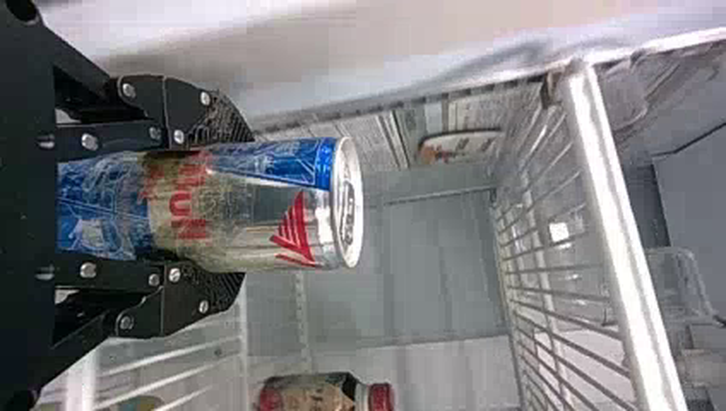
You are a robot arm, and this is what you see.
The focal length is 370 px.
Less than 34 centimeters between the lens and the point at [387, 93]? Yes
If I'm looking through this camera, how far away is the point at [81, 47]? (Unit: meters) 0.180 meters
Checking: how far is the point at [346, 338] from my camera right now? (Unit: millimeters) 519 millimeters
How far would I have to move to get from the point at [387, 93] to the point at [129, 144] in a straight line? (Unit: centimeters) 15.0 centimeters
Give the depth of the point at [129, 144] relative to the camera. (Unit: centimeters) 11.3 centimeters
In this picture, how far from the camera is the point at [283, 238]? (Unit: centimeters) 12.9 centimeters
